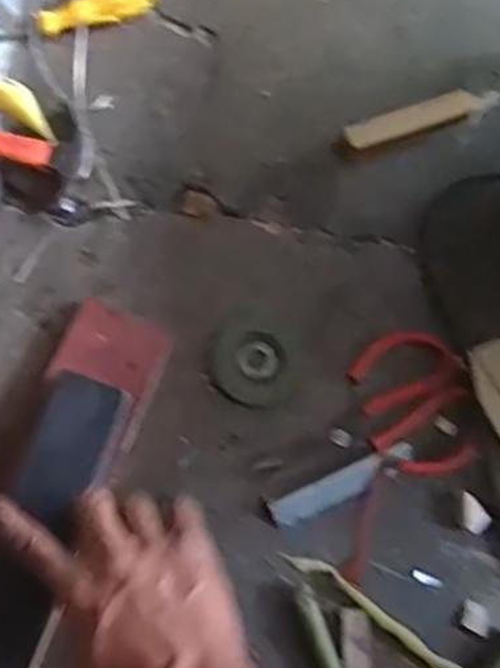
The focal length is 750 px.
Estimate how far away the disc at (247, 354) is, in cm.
57.6
